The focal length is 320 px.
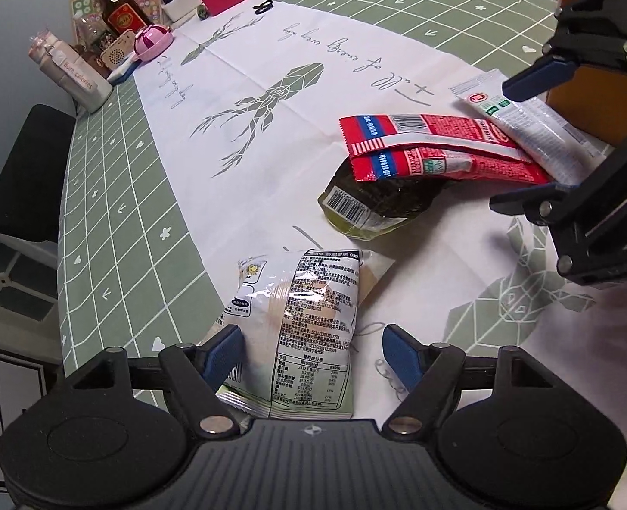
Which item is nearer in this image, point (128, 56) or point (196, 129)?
point (196, 129)

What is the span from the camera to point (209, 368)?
10.2 centimetres

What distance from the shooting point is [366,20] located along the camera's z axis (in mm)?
307

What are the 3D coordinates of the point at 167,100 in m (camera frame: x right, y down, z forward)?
(-0.211, -0.223, 0.392)

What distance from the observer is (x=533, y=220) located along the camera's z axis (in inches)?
4.86

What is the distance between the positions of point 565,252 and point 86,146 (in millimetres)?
676

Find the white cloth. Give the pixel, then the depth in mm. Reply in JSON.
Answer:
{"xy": [268, 109], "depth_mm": 291}

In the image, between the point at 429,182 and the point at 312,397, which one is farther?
the point at 429,182

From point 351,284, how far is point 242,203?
0.13 m

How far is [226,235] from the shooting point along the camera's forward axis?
0.807 ft

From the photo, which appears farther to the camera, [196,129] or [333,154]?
[196,129]

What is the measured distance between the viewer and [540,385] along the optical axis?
6.4cm

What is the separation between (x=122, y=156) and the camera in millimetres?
379

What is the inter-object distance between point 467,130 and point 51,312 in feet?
6.06

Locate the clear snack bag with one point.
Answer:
[306, 312]

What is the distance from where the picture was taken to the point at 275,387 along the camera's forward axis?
5.87 inches

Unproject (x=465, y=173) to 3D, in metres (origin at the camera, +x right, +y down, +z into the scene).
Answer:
(0.088, -0.047, 0.167)

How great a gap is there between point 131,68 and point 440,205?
70.4 cm

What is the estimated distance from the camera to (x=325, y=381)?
0.15 m
